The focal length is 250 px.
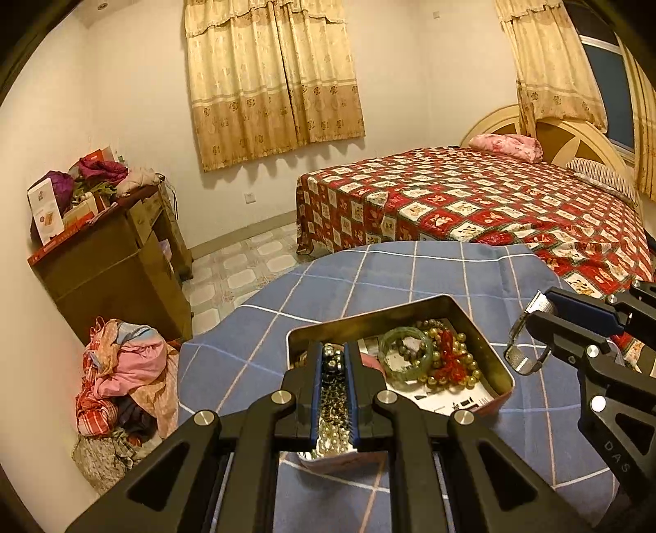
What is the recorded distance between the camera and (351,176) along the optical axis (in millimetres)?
1094

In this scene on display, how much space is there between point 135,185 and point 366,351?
4.712ft

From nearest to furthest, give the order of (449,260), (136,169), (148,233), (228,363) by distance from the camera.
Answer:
(228,363) → (449,260) → (148,233) → (136,169)

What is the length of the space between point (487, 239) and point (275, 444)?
0.56 metres

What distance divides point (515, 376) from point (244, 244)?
2.16 metres

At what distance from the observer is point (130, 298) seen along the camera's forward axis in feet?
2.77

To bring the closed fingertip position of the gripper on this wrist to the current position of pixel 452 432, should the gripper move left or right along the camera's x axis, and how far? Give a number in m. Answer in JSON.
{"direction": "right", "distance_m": 0.038}

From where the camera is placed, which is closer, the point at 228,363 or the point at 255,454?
the point at 255,454

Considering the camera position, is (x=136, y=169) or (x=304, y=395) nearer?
(x=304, y=395)

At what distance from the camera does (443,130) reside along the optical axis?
7.355ft

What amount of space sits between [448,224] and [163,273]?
3.983ft

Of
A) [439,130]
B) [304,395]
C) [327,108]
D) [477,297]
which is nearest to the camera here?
[304,395]

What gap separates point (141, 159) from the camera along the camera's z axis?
1404 millimetres

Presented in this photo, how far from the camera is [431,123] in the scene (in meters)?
2.34

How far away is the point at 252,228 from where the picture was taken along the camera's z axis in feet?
7.18

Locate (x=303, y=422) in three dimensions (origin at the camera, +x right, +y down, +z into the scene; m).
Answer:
(-0.009, 0.045, 0.071)

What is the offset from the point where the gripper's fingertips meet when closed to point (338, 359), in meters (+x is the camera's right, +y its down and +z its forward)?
(0.004, 0.001, -0.016)

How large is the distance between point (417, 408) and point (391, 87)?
9.515 feet

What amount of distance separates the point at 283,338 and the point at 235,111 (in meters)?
2.02

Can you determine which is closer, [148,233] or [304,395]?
[304,395]

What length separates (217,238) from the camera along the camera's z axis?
207.7cm

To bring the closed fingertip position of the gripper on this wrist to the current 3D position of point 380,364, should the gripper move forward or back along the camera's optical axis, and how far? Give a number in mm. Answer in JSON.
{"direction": "forward", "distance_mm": 134}

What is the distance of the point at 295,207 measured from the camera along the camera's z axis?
230.8cm

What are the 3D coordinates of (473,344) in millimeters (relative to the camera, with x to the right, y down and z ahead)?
(158, 69, 241)

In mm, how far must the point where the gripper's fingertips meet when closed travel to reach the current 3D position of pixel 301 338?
158

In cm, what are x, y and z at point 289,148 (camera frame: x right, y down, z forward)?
(-35.0, -114.3, 191.5)

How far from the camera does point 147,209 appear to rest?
1.07 m
